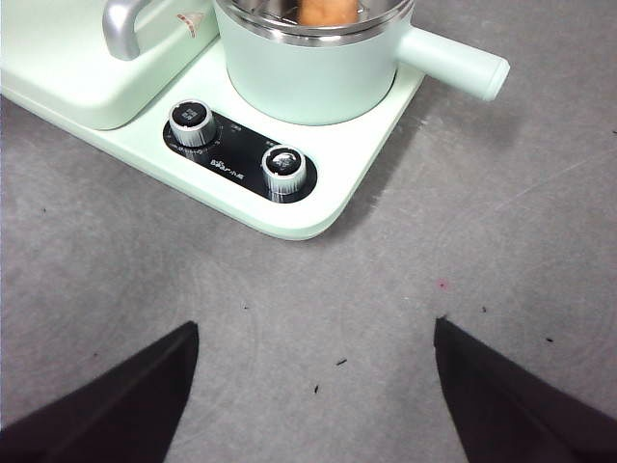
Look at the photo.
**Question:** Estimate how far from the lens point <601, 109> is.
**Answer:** 45.8 cm

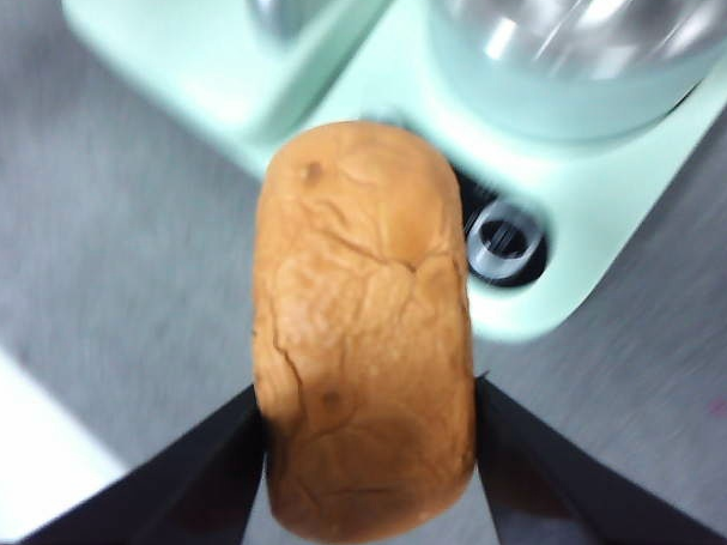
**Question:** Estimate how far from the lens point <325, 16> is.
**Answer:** 29.0 cm

